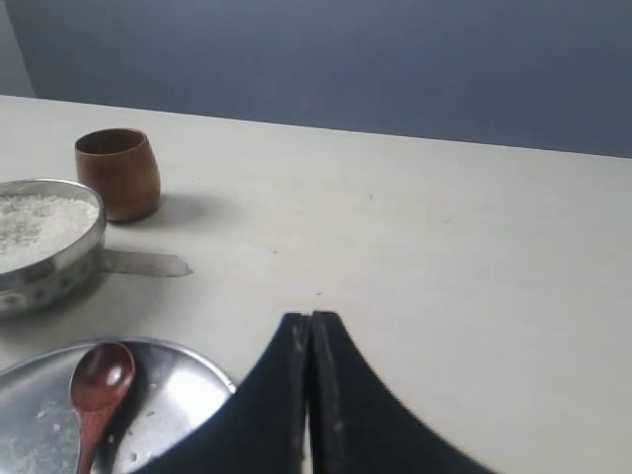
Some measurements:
1. How far into the scene is the point at (565, 69), counting from the camera?
79.7 cm
2. How far does the point at (39, 314) lie from the point of view of this shot?
37.9 cm
3. Check whether the distance from the camera to the point at (130, 337) exceeds 20 cm.
yep
4. Which is the closer of the two, the point at (413, 144) or the point at (148, 161)?
the point at (148, 161)
5. Tell which is farther away: the point at (214, 254) or the point at (364, 118).
the point at (364, 118)
